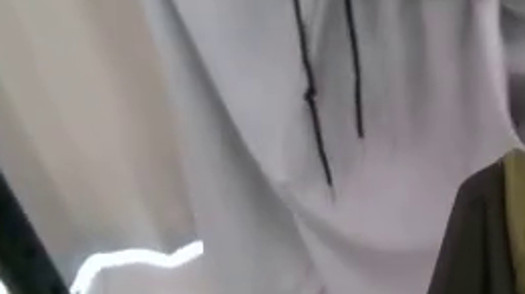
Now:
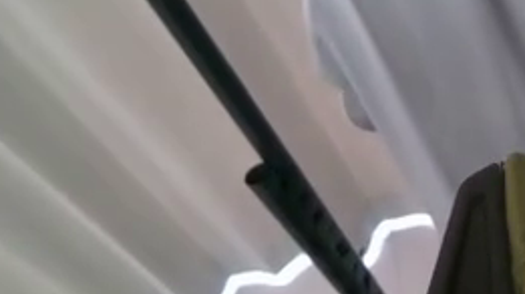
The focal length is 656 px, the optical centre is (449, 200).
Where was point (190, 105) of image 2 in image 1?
out of view
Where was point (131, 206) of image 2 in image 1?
out of view
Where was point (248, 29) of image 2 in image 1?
out of view
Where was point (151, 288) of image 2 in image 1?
out of view
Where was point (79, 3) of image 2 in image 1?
out of view
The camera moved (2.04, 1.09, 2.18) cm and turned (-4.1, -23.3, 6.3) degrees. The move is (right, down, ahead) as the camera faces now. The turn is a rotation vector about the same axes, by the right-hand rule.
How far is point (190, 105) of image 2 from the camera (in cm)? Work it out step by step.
Same point in image 1: out of view, so can't triangulate
Depth by eye: about 118.9 cm
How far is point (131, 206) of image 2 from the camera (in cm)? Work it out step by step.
Same point in image 1: out of view, so can't triangulate
Depth by eye: about 130.8 cm
